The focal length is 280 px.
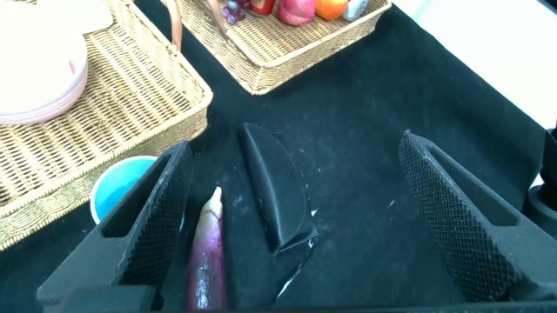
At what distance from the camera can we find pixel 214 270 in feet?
0.952

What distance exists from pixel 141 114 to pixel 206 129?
90 millimetres

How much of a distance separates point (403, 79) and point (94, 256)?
0.642m

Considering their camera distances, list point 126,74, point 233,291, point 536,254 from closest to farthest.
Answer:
1. point 536,254
2. point 233,291
3. point 126,74

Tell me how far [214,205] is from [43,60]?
269 mm

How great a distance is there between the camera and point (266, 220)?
1.143 ft

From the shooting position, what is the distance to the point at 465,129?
1.870ft

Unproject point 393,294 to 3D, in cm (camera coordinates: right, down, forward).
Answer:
(16.0, 18.4, 36.9)

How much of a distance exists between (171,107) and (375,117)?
13.92 inches

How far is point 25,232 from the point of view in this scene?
28.4 centimetres

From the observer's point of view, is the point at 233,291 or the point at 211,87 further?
the point at 211,87

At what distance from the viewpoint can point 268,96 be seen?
0.471 metres

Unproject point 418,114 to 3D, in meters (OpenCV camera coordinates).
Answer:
(0.288, -0.081, 0.554)

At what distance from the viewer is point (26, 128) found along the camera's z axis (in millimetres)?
333

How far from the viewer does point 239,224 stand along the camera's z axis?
35.8cm

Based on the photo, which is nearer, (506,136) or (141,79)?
(141,79)

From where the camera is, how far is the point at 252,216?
368 mm

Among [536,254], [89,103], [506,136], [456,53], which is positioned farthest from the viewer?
[456,53]

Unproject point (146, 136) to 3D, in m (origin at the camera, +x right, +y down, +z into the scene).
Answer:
(-0.138, -0.020, 0.306)

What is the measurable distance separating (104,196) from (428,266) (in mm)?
425

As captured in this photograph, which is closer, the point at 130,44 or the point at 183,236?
the point at 183,236

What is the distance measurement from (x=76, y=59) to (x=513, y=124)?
0.821m

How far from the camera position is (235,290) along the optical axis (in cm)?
32.0
